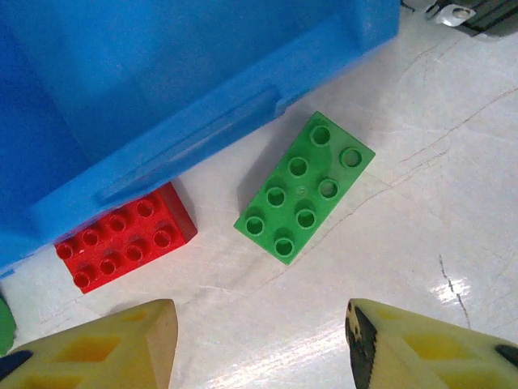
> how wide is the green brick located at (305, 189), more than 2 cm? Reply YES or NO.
YES
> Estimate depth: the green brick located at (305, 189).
The camera is 13.9 cm from the green brick located at (305, 189).
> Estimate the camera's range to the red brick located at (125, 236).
It's roughly 15.5 cm from the lens.
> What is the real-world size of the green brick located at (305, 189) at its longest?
Approximately 6.2 cm.
